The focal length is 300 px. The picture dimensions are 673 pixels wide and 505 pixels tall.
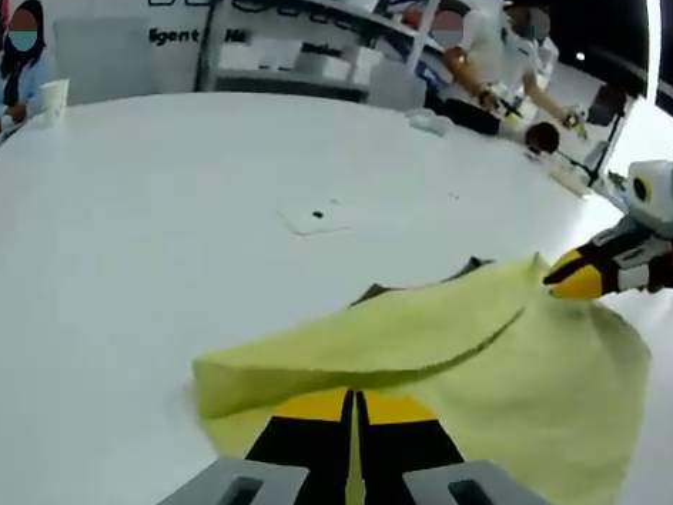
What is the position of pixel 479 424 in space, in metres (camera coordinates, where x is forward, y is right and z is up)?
(0.128, 0.074, -0.091)

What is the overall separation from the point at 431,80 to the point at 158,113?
3.257 m

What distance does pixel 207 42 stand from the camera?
1.674m

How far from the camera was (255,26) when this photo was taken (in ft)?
5.856

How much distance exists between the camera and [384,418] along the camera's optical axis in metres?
0.084

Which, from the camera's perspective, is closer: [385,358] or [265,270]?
[385,358]

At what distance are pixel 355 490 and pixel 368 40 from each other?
304.3cm

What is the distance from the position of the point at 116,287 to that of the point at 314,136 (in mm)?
392

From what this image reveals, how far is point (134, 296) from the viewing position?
152 mm

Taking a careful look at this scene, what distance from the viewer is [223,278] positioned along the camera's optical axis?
0.183m

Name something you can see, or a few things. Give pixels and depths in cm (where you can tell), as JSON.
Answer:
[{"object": "cup", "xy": [50, 100]}, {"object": "seated person", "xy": [12, 69]}, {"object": "small scrap", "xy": [321, 216], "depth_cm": 27.1}, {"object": "pale yellow garment", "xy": [542, 383], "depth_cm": 15.7}]

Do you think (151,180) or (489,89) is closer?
(151,180)

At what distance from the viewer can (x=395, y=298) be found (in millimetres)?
185

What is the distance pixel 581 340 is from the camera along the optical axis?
0.196 m

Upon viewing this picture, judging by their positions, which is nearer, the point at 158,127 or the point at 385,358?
the point at 385,358

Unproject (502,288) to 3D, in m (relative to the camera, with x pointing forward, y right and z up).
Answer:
(0.229, 0.141, -0.031)

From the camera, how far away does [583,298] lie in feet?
0.630

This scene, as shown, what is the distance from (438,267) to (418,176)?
0.746ft
